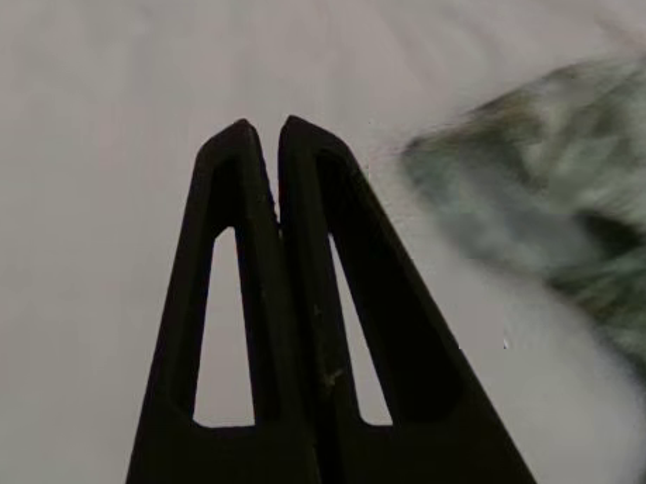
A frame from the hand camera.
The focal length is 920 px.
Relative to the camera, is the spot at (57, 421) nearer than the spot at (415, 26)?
Yes
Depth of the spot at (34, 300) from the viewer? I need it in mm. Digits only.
424
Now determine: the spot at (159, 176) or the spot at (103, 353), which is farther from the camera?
spot at (159, 176)
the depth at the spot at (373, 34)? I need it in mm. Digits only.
635
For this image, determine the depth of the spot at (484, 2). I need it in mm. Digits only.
689
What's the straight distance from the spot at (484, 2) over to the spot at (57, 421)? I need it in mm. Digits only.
453
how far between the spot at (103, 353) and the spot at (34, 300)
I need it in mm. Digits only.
42
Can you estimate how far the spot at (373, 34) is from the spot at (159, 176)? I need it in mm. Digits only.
213
